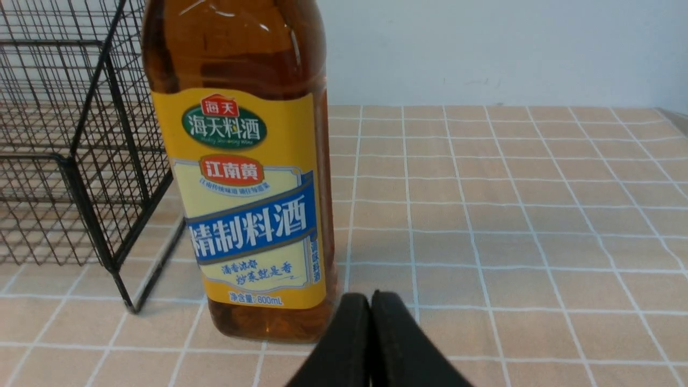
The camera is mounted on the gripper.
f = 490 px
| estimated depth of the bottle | 232 mm |
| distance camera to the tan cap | no tan cap in view |
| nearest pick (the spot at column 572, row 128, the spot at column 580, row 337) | the spot at column 580, row 337 |
